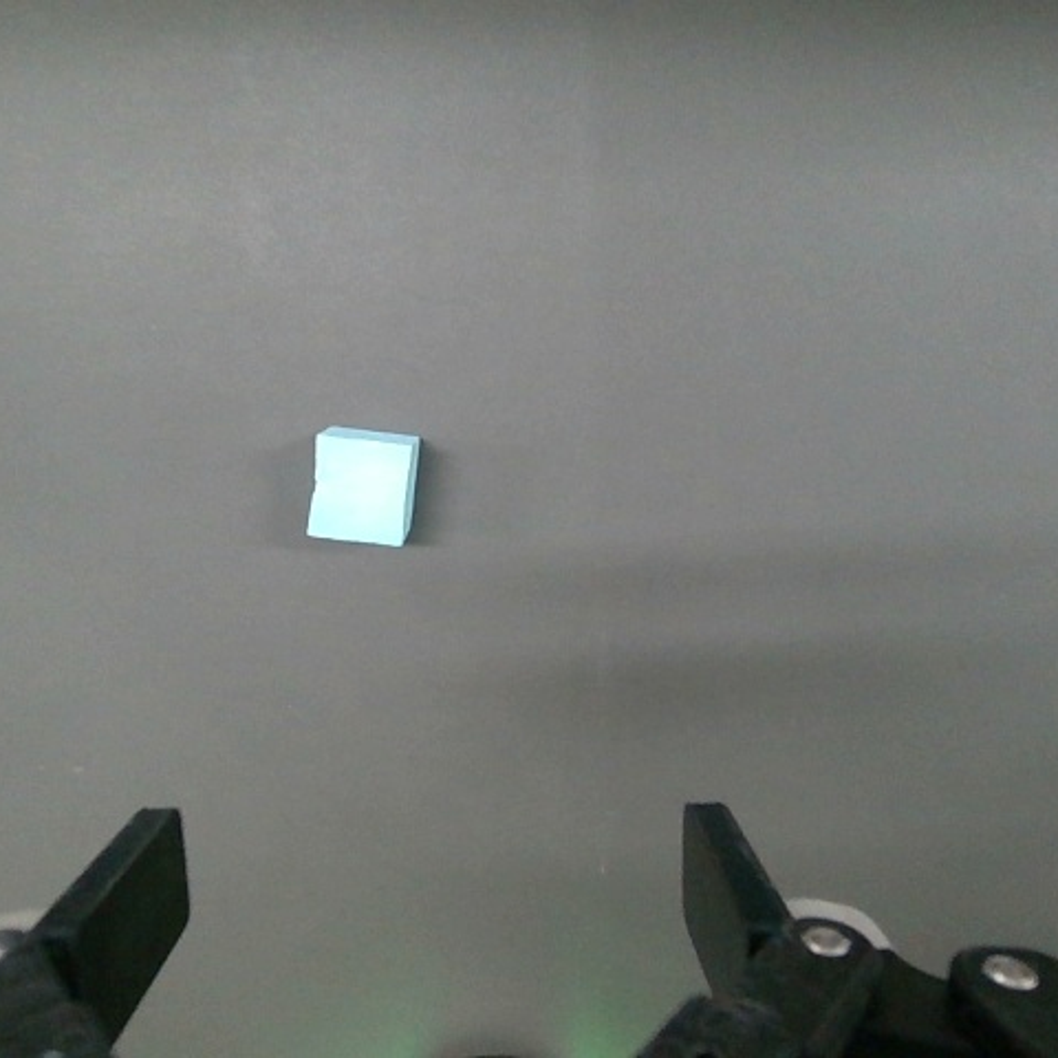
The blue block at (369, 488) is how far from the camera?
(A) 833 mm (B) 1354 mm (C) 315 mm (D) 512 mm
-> (D) 512 mm
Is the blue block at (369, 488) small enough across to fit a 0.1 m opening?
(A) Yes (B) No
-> (A) Yes
